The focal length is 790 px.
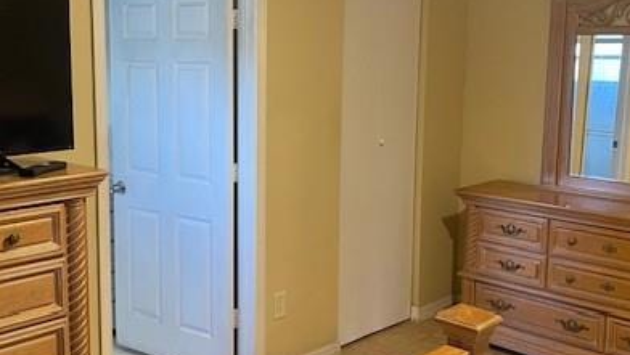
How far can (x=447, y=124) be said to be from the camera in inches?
183

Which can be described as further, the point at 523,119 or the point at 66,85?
the point at 523,119

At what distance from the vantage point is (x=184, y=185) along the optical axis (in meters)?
3.70

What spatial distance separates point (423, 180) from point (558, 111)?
2.64ft

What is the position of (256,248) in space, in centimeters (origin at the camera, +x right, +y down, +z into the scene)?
(-27, 32, 359)

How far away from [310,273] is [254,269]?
0.39 m

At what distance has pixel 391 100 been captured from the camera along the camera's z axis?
429cm

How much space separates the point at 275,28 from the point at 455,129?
1611 millimetres

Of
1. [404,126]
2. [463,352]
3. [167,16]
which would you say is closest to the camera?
[463,352]

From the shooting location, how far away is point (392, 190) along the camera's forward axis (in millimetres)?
4411

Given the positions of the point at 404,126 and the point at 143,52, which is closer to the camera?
the point at 143,52

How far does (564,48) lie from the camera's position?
13.8ft

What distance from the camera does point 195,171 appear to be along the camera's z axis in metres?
3.65

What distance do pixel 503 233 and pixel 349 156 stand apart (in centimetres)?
86

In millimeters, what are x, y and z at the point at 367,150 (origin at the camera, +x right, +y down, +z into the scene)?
(271, -144, 4195)

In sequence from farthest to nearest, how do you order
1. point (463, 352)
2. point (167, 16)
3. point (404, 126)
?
point (404, 126) > point (167, 16) > point (463, 352)

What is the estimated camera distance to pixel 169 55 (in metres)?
3.61

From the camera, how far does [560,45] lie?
4.23 m

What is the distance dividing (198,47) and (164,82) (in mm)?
257

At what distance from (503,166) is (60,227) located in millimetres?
2918

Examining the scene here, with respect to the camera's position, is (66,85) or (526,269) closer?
(66,85)

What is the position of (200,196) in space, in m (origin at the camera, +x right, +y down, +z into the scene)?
(-0.54, 0.09, 3.66)

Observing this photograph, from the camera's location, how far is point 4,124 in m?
2.35
